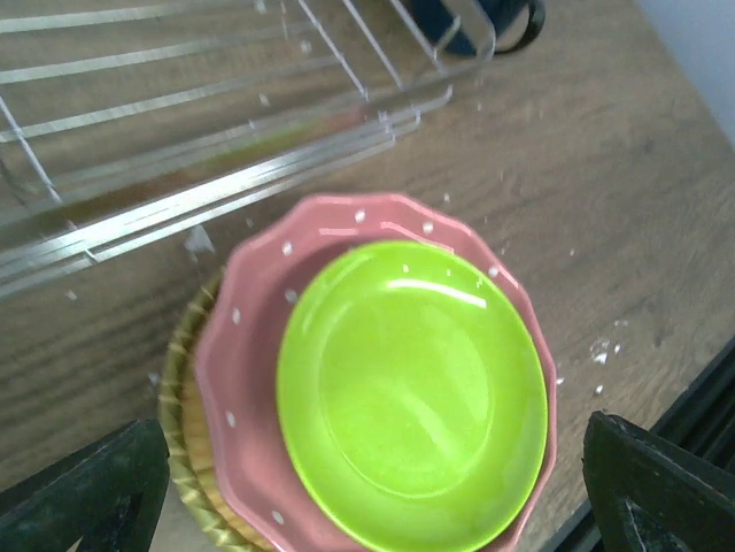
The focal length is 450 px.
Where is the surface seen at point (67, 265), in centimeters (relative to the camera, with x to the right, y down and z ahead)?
(-15.2, -0.7, 22.3)

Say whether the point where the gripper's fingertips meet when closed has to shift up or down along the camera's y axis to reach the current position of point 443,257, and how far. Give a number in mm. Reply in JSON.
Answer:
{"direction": "up", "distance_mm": 47}

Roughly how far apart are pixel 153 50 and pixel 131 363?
0.20 metres

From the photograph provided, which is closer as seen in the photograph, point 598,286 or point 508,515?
point 508,515

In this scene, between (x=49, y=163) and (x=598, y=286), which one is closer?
(x=49, y=163)

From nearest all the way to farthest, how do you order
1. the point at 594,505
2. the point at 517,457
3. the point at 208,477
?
the point at 594,505
the point at 208,477
the point at 517,457

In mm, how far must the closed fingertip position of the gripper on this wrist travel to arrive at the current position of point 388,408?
124

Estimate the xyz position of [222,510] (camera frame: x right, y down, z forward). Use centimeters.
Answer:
(-6.5, 9.9, 19.2)

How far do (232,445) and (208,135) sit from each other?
7.38 inches

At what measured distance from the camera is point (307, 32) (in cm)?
33.5

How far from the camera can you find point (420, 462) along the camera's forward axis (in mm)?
215

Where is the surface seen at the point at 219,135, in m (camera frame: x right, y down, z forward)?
(-0.095, -0.090, 0.279)

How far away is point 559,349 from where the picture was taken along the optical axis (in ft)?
1.08

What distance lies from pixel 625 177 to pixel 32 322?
47.5cm

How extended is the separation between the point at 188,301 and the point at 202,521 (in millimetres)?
107

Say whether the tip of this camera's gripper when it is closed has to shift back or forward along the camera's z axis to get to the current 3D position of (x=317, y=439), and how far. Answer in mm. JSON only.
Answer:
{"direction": "forward", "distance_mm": 96}

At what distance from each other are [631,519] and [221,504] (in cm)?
16.6

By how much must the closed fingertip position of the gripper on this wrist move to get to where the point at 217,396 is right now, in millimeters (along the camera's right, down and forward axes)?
(-64, 13, 88)

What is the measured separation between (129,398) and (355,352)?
0.364ft

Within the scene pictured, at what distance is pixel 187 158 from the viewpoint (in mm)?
266

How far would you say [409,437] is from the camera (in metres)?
0.22

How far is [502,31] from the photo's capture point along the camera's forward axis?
0.36 m

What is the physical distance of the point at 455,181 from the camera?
342 millimetres

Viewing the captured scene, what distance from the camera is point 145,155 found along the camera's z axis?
10.08 inches

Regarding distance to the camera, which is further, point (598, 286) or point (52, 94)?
point (598, 286)

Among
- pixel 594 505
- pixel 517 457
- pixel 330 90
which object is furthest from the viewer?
pixel 330 90

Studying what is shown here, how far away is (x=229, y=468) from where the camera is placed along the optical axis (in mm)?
175
